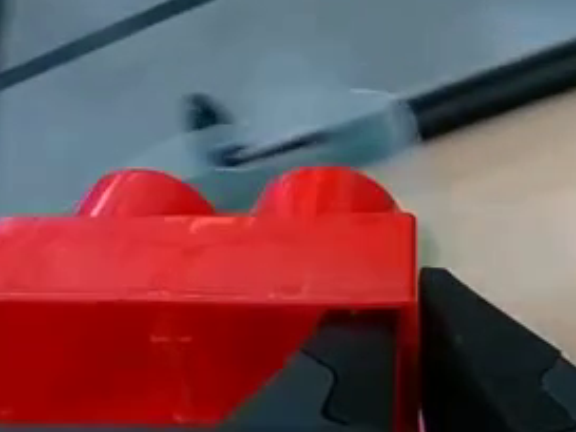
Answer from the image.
Straight-line distance, the surface at x=68, y=49 to the red brick @ x=180, y=308: two hundred eight centimetres.
The photo places the surface at x=131, y=129 at a depth of one hundred seventy-six centimetres.
Of the surface at x=250, y=11 and the red brick @ x=180, y=308, the one in front from the camera's view is the red brick @ x=180, y=308.
Along the camera's viewing axis, the surface at x=49, y=371 is ten centimetres out.
The surface at x=226, y=397 lies at roughly ten centimetres from the camera.
The photo places the surface at x=68, y=49 at a depth of two hundred one centimetres.
The 3D distance between the surface at x=250, y=11 and the surface at x=49, y=371 comes to one hundred eighty-two centimetres.
